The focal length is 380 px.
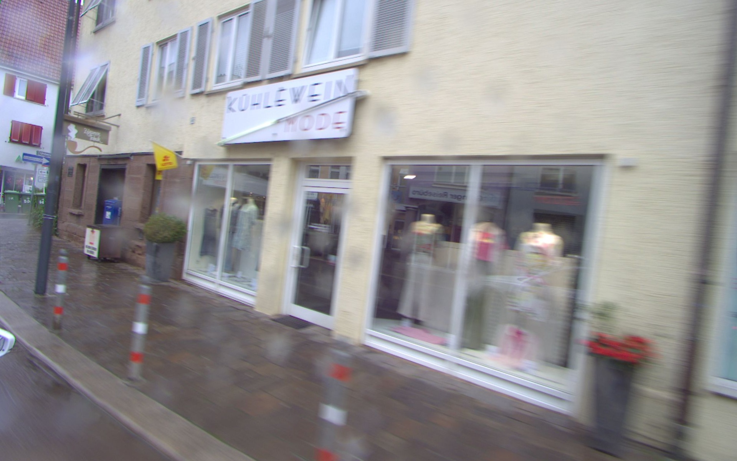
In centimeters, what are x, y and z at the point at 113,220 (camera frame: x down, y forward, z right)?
(-49, 962, -652)

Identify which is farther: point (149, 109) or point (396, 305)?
point (149, 109)

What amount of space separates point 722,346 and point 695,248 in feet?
2.59

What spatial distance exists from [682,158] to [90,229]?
35.8 ft

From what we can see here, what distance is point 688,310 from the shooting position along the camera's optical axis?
305cm

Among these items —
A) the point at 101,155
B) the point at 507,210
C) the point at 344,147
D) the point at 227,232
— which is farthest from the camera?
the point at 101,155

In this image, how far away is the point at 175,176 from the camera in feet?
26.7

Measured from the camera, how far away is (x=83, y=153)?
11.6 m

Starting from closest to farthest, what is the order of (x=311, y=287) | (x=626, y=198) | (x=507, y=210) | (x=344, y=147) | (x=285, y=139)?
(x=626, y=198) < (x=344, y=147) < (x=285, y=139) < (x=507, y=210) < (x=311, y=287)

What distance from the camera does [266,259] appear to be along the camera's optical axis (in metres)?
6.13

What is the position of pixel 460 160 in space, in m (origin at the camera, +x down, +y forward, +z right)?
(-0.88, 4.33, 1.03)

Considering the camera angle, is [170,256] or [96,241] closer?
[170,256]

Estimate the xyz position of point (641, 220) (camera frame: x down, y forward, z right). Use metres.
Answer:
(-0.17, 3.26, 2.34)

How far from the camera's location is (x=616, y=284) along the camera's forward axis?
3326 millimetres

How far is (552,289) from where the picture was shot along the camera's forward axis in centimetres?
454

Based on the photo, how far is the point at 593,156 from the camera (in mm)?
3528

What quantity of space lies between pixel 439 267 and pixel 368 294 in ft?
3.76

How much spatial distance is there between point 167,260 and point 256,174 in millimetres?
2766

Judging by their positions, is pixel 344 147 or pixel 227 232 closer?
pixel 344 147

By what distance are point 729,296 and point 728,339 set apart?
0.32m

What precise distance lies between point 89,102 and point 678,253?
14659 mm

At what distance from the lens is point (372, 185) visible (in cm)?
495

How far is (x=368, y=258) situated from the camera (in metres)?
4.96
